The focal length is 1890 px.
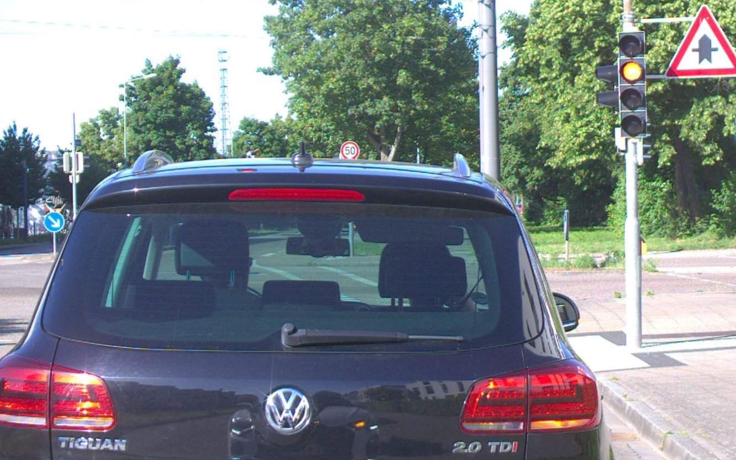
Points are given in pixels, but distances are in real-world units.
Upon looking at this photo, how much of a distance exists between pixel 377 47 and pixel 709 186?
1761 centimetres

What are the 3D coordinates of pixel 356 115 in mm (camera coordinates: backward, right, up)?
(-68141, -432, 4101)

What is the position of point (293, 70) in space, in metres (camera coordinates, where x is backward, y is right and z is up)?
(-70.56, -2.77, 5.88)

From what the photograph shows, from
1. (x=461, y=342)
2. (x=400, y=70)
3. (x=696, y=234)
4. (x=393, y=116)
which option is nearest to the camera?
(x=461, y=342)

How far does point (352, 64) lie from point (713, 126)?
21.4 m

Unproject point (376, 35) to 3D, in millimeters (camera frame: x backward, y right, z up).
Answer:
(-66030, 293, 6768)

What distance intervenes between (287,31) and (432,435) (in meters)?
66.1

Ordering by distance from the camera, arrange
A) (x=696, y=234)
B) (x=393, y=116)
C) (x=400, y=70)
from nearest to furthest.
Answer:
(x=696, y=234) < (x=400, y=70) < (x=393, y=116)

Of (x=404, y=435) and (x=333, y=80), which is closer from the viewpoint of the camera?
(x=404, y=435)

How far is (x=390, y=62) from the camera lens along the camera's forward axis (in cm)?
6726

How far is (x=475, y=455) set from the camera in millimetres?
4663

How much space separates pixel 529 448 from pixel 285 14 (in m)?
67.5

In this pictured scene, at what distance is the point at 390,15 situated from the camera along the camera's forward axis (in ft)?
222

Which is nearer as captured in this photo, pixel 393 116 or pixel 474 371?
pixel 474 371

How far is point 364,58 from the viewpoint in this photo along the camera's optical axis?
67.1 metres

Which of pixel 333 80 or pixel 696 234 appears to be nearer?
pixel 696 234

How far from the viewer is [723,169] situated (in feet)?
174

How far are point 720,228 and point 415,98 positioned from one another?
725 inches

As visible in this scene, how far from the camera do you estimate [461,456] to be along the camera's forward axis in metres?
4.68

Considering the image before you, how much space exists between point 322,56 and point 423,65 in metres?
4.63

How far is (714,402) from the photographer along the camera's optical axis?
1380 cm

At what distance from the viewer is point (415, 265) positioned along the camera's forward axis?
15.9 feet

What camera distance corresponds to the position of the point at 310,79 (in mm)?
68186
